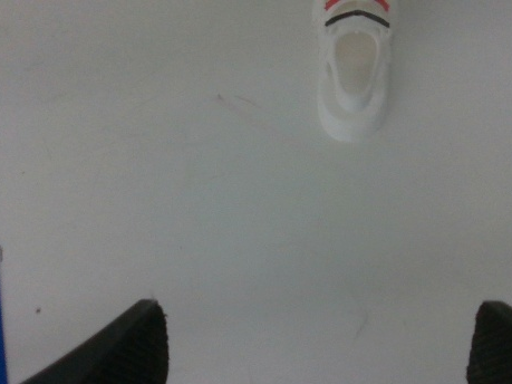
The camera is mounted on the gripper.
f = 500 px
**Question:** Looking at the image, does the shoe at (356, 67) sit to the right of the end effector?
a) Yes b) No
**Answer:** a

